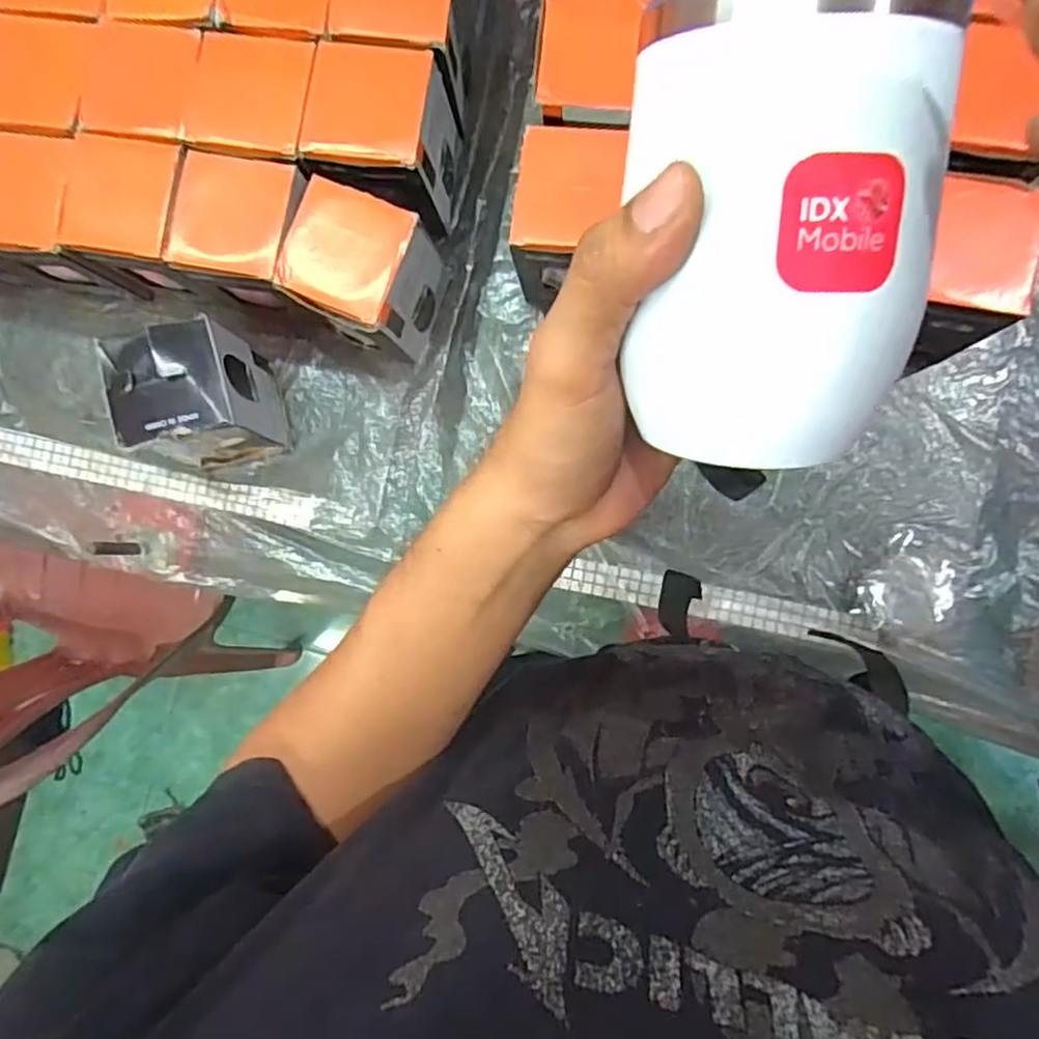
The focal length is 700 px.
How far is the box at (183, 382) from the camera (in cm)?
58.4
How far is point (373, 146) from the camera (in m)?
0.52
